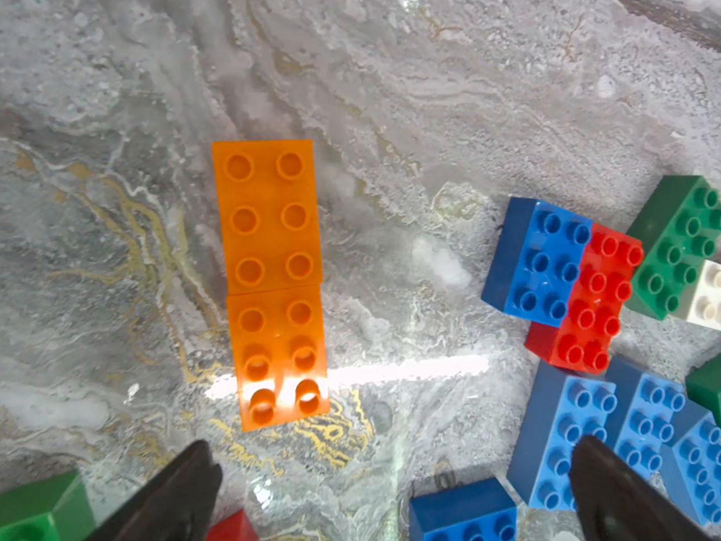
* **camera depth of point (8,273):** 13.8 centimetres
* **sensor-to-point (255,346) distance:** 13.7 centimetres
* **point (130,182) z-depth:** 13.9 centimetres
* **point (672,98) observed depth:** 17.7 centimetres
* **viewer distance to point (285,365):** 14.1 centimetres
* **range to point (198,91):** 13.6 centimetres
* **point (672,98)–point (130,182) distance:** 25.0 centimetres
* **distance point (198,91) to point (85,30):** 3.6 centimetres
